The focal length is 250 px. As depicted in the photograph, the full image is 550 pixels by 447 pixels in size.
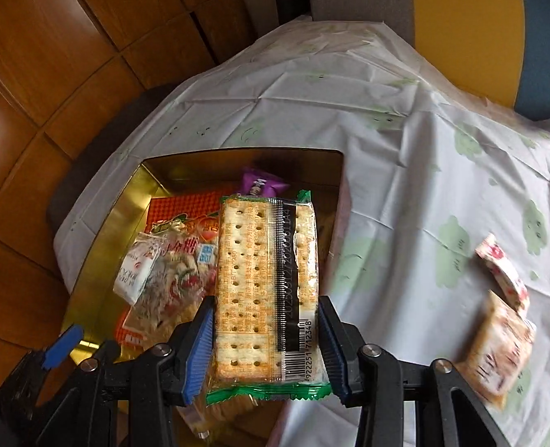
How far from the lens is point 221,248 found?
11.1 centimetres

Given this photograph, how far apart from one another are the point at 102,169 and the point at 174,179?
29.3 cm

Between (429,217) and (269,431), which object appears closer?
(269,431)

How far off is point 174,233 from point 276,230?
8.05 inches

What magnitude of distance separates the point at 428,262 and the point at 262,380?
0.17 m

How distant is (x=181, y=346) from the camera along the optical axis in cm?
7.6

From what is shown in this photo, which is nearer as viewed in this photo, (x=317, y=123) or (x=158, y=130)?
(x=317, y=123)

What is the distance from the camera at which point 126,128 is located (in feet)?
1.86

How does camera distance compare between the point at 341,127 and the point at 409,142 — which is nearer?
the point at 409,142

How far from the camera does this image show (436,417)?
44 mm

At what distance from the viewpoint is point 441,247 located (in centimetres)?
19.1

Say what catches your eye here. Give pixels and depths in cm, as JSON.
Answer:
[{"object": "white tablecloth", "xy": [395, 153], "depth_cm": 25.6}, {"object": "green-edged cracker pack", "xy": [263, 243], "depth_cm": 11.4}]

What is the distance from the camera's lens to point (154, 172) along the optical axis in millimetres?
331

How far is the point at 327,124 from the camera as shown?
313mm

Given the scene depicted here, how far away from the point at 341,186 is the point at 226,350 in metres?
0.15

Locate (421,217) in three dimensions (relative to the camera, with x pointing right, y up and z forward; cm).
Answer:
(13.3, 0.6, 20.2)

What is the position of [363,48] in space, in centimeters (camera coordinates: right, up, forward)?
(18.1, 35.5, 40.0)

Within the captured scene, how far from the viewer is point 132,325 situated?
229 mm
